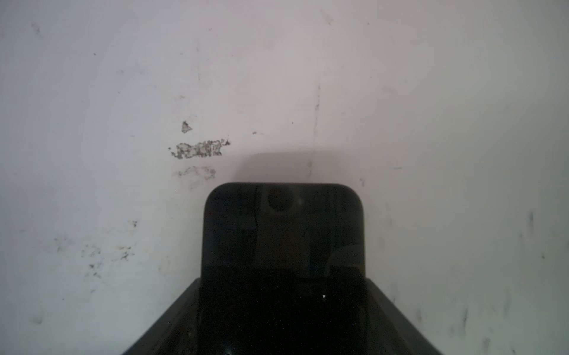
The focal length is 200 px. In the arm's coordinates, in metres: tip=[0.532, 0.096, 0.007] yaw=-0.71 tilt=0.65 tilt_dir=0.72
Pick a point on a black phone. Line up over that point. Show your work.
Black phone: pixel (283, 234)
Going straight down, the gripper lands at: (281, 288)
Error right in the picture ≈ 0.000 m
Error up in the picture ≈ 0.025 m
Picture right, in the arm's axes = (cos(yaw), sin(yaw)) = (cos(-0.71), sin(-0.71)) = (0.758, -0.652)
Picture up, in the arm's axes = (-sin(yaw), cos(yaw)) = (0.652, 0.758)
Move = error right * picture right + error up * picture up = 0.000 * (0.758, -0.652) + 0.025 * (0.652, 0.758) = (0.016, 0.019) m
Target = tip + move = (0.532, 0.096) + (0.016, 0.019) = (0.548, 0.115) m
Length of the move = sqrt(0.016^2 + 0.019^2) = 0.025 m
Lined up already (within 0.02 m)? 0.025 >= 0.02, so no
